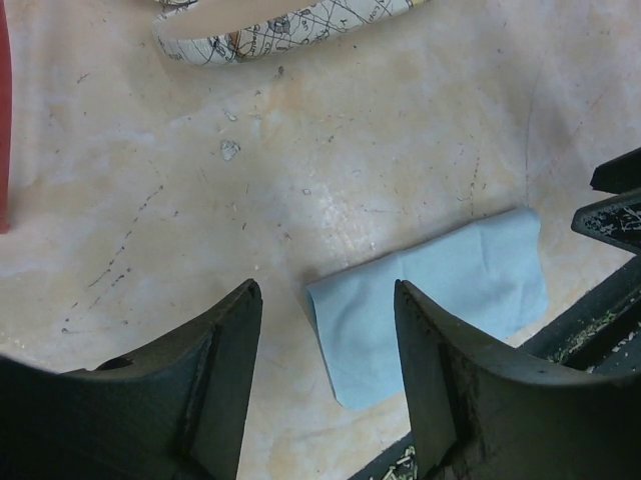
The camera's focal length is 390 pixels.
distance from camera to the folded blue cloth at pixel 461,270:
20.6 centimetres.
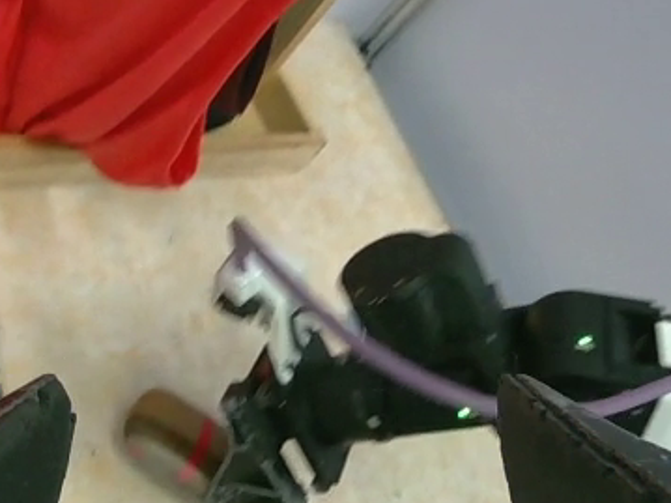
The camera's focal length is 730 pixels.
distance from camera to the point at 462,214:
102.4 centimetres.
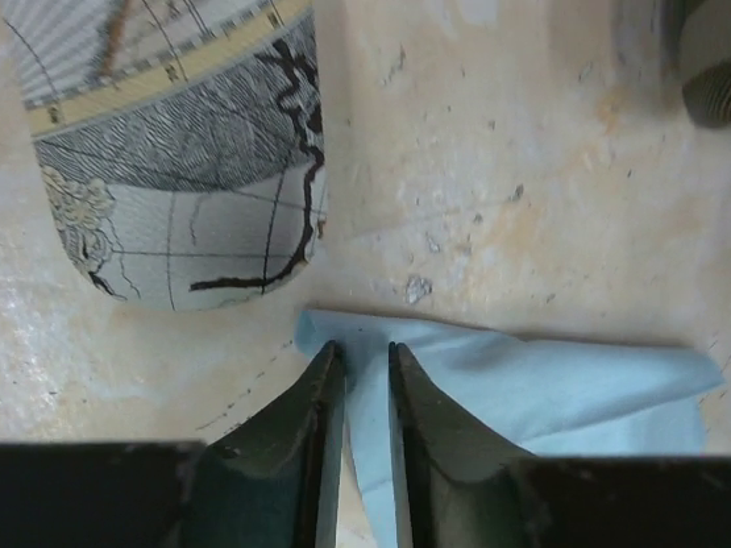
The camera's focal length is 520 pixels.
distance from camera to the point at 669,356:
18.4 centimetres.
